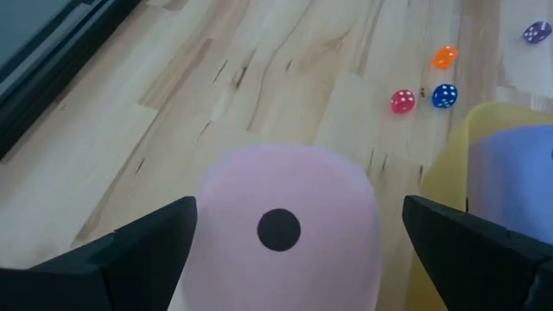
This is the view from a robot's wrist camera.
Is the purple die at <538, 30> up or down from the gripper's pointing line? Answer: up
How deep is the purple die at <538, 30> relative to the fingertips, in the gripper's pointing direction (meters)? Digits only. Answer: 0.179
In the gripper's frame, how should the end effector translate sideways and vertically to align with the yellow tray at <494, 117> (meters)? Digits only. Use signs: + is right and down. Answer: [0.106, -0.025]
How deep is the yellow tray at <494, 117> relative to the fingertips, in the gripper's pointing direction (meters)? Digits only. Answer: 0.051
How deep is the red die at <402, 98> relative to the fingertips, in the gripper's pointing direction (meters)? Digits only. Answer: 0.127
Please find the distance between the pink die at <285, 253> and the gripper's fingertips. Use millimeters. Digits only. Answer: 19
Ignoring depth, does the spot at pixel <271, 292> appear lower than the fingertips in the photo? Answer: yes
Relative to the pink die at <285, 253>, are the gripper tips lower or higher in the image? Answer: higher
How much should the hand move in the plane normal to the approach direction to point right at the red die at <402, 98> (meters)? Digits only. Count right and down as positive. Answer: [0.088, -0.025]
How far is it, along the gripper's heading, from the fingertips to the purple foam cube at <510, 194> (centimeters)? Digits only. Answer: 0.7
